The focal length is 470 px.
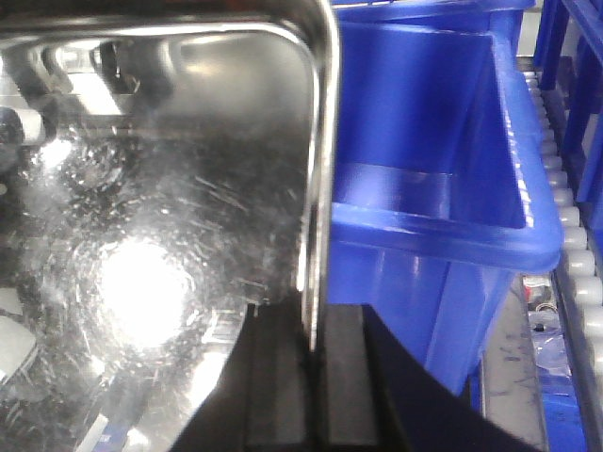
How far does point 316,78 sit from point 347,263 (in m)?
0.128

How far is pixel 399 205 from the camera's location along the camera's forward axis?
594mm

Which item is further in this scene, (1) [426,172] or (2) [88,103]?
(1) [426,172]

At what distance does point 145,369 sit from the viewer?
161 mm

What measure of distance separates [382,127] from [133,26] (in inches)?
17.93

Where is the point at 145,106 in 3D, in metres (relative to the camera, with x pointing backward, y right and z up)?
(-0.192, -0.063, 0.042)

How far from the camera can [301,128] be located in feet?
0.566

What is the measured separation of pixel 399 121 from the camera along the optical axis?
585mm

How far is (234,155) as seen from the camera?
6.84 inches

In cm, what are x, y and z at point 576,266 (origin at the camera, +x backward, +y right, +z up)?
(-44.1, 26.0, -5.3)

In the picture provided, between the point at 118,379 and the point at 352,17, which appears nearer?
the point at 118,379

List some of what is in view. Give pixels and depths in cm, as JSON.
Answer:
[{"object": "roller track", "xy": [575, 283], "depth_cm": 41.8}, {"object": "tray", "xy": [424, 188], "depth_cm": 59.1}]

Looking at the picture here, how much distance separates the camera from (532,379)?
1.182 feet

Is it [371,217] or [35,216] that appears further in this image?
[371,217]

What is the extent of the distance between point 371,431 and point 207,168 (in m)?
0.117

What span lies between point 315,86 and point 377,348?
0.108m

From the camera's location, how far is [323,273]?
119 millimetres

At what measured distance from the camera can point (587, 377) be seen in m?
0.347
